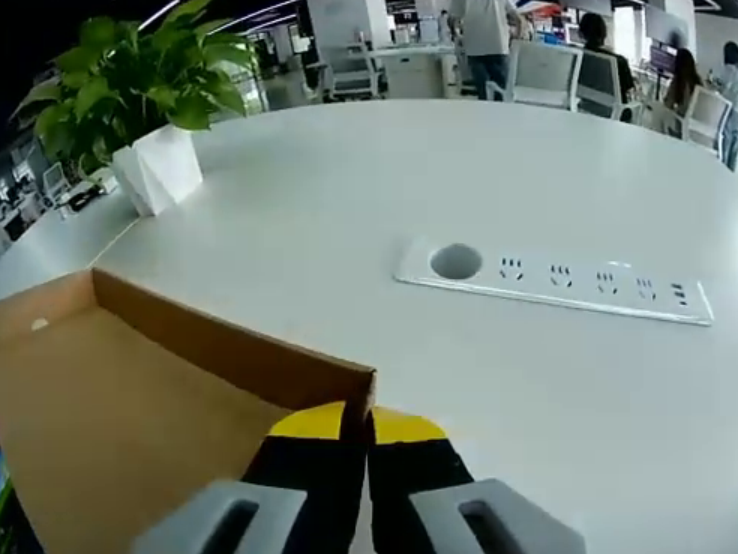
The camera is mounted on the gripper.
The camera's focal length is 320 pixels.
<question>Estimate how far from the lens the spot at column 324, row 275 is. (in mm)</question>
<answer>The depth is 256 mm.</answer>
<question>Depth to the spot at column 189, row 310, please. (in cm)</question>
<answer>Maybe 16.9 cm.</answer>
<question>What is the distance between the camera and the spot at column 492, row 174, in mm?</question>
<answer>The camera is 345 mm from the spot at column 492, row 174.</answer>
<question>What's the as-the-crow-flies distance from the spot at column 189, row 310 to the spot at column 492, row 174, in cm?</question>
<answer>Just about 34.3 cm.</answer>
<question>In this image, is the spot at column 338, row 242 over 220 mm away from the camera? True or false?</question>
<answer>true</answer>
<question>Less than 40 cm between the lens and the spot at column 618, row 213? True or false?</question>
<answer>true</answer>
